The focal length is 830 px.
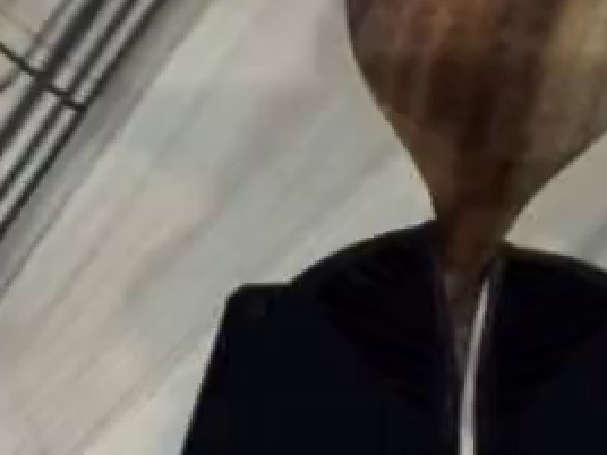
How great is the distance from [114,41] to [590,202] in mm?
203

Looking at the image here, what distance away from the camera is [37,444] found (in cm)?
41.5

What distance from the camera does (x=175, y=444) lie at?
0.396 m

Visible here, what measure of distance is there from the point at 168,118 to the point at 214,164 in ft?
0.086

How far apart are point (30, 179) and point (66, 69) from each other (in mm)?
50

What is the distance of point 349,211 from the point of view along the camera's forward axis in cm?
34.6

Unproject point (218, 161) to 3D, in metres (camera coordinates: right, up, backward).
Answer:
(-0.034, 0.028, -0.355)

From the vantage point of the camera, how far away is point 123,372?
393 mm

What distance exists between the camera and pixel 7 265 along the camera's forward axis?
1.295ft

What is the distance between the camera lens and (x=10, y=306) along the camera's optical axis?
0.400 metres

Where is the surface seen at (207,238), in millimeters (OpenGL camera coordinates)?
(-39, -4, -366)

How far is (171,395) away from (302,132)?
0.135m

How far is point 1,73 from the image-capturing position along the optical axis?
370 millimetres

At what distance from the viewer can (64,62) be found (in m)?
0.358

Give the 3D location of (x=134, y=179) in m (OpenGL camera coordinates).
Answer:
(-0.069, 0.021, -0.368)

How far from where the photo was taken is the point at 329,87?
0.334 meters

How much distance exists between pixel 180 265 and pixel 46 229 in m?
0.061
